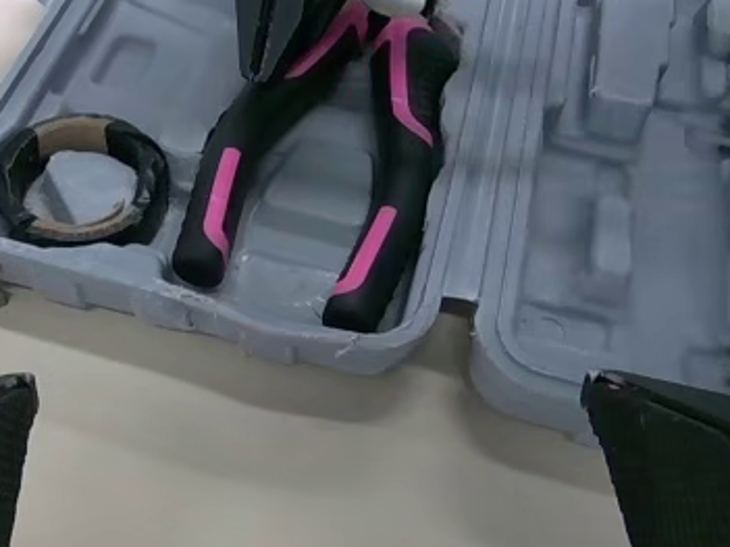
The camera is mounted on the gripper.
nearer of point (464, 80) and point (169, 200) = point (169, 200)
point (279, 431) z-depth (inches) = 6.9
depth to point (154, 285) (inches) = 7.0
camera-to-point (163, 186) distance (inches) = 7.9
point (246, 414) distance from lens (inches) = 6.9
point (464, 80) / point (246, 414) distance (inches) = 4.5
